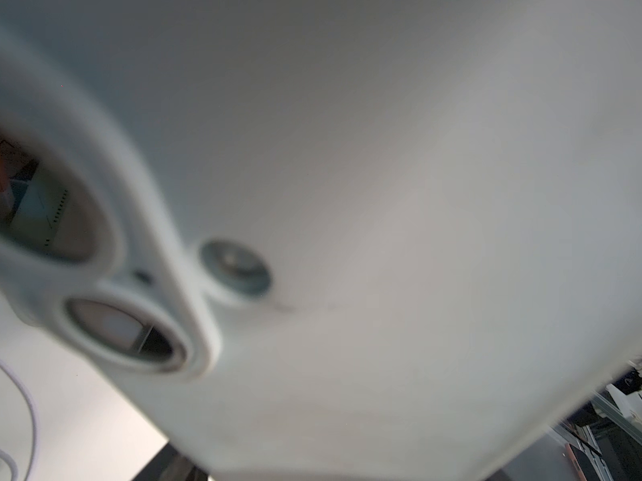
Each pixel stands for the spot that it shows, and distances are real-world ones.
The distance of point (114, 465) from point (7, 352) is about 0.168 m.
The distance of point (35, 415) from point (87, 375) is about 0.051 m.
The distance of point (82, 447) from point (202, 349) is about 0.317 m.
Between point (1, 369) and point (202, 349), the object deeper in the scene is point (1, 369).
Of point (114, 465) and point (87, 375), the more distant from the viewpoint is point (87, 375).
